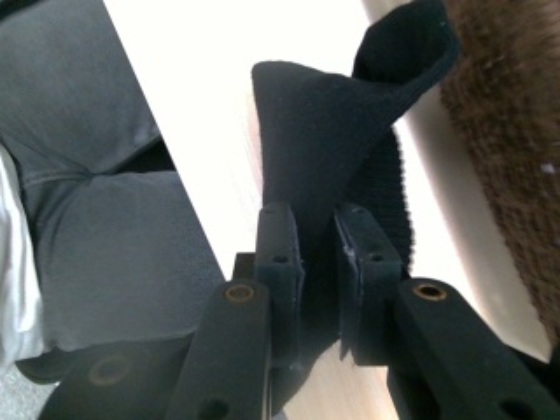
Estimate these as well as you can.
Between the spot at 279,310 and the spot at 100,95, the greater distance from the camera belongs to the spot at 100,95.
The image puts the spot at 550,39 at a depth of 13.4 centimetres.
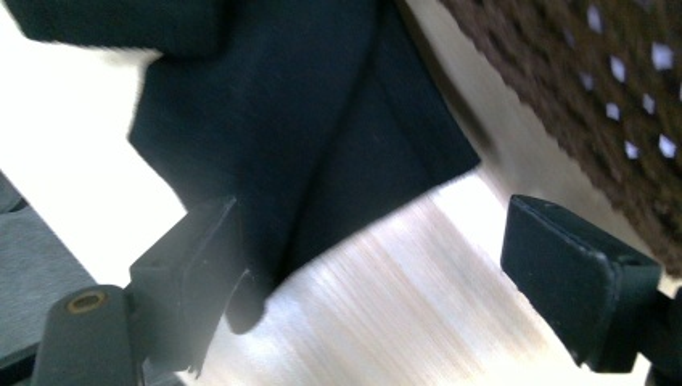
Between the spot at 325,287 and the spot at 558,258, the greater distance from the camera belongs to the spot at 325,287.
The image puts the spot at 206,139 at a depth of 14.0 centimetres.
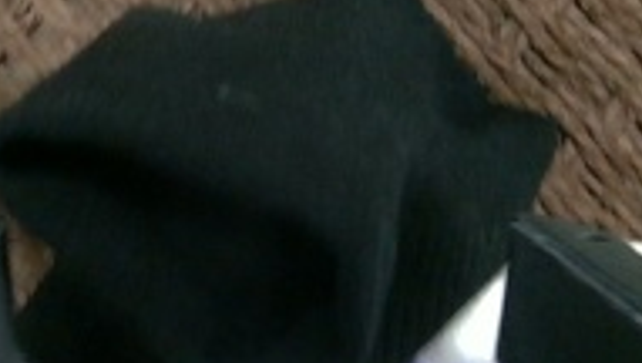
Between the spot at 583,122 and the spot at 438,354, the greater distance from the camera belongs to the spot at 583,122.
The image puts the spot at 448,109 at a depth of 14.8 centimetres.
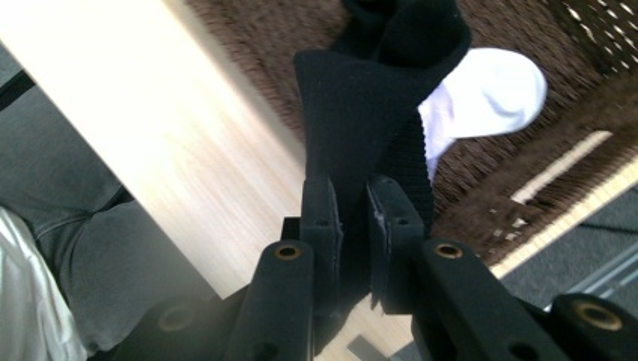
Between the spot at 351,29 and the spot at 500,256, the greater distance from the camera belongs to the spot at 351,29.
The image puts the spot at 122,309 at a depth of 44.4 centimetres.
